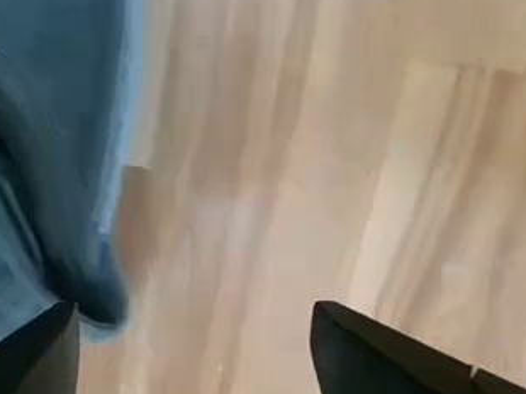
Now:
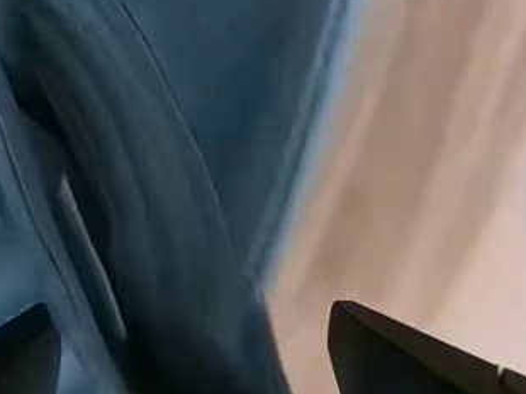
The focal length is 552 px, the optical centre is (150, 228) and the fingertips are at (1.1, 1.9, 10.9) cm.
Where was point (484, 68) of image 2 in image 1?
[261, 93]
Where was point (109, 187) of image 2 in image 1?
[32, 182]
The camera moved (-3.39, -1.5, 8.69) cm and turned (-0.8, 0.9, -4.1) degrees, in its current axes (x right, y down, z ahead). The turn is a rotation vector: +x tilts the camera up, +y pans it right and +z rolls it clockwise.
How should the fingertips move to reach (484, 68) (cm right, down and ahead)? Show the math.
Same point in image 1: (261, 93)
Lens distortion: small
Corrected for the turn = (261, 93) rotated by (0.8, -0.9, 4.1) degrees = (262, 93)
Parallax in x = 262 − 484 = -222 px
Pixels from centre = 262 − 150 = 112 px
Depth = (focal length × move right − pixels from centre × move ahead) / parallax = (552 × (-3.39) − 112 × 8.69) / (-222) = (-1871.28 − 973.28) / (-222) = -2844.56 / (-222) = 12.8 cm
Right of the camera = (x − centre x) × depth / focal length = (484 − 150) × 12.8 / 552 = 7.7 cm
Down from the camera = (y − centre y) × depth / focal length = (68 − 228) × 12.8 / 552 = -3.7 cm
Offset = (right, down, depth) − fingertips = (7.7, -3.7, 12.8) − (1.1, 1.9, 10.9) = (6.6, -5.6, 1.9) cm
Would the fingertips close on that exact spot? no
